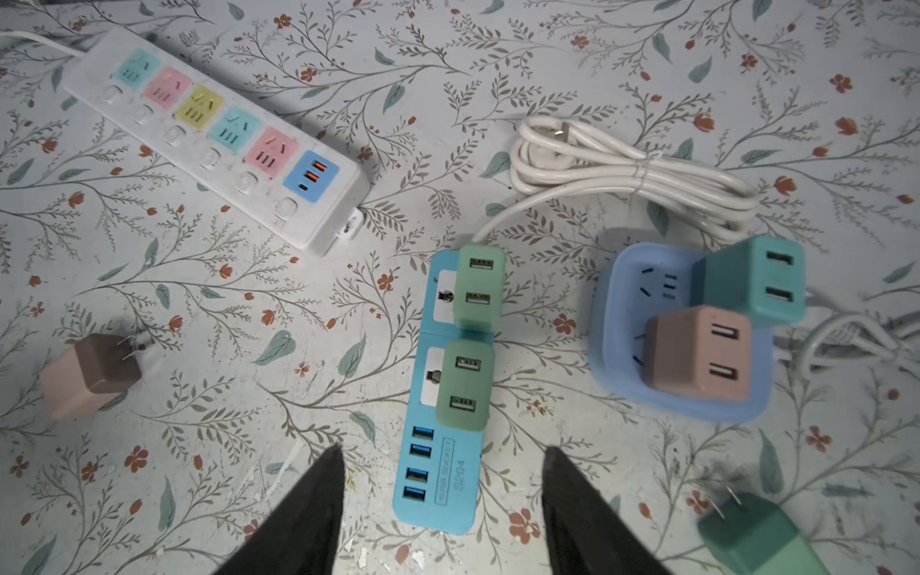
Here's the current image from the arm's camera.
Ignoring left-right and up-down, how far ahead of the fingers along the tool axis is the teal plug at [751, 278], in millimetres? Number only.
81
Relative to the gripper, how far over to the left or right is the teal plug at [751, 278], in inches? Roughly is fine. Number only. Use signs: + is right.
6
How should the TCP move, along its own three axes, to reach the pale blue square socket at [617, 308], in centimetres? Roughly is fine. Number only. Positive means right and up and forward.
11, -2, 11
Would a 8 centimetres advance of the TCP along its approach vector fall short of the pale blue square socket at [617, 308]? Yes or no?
Yes
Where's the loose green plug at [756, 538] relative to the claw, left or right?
right
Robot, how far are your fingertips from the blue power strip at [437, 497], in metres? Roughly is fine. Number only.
0.12
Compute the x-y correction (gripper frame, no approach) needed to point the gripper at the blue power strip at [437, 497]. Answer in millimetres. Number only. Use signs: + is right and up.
-1, -103
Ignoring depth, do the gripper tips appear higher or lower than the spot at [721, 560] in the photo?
Higher
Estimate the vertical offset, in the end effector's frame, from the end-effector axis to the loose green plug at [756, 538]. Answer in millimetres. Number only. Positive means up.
-107
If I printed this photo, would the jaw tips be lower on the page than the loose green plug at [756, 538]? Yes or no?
No
